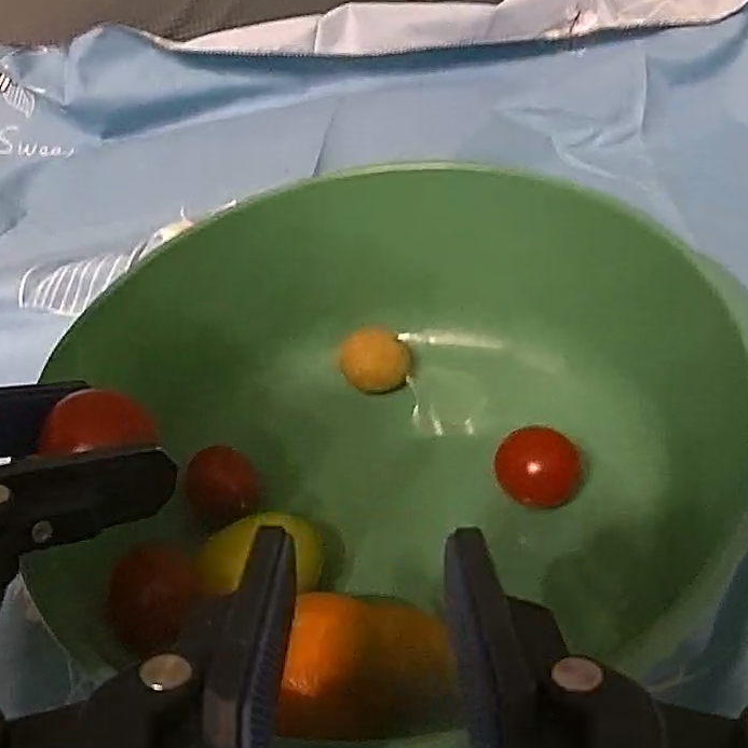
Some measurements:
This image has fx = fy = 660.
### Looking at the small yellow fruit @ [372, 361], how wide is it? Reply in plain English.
It measures about 2.8 centimeters.

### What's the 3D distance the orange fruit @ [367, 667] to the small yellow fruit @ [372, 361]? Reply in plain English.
Estimated: 12.9 centimeters.

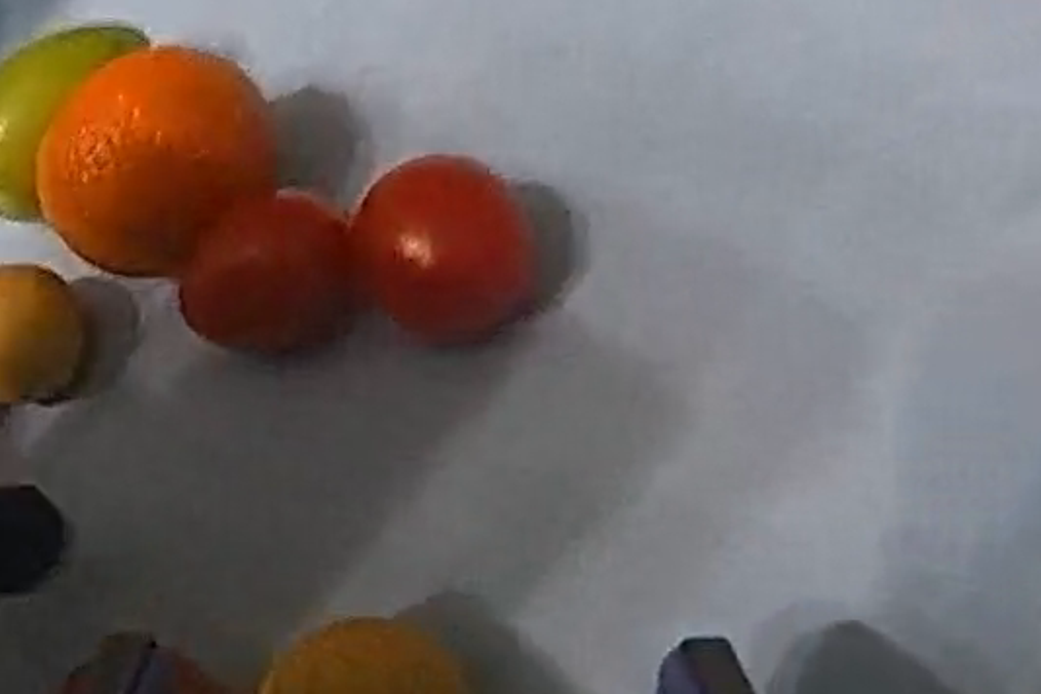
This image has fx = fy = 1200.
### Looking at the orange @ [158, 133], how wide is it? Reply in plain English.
It measures about 4.1 centimeters.

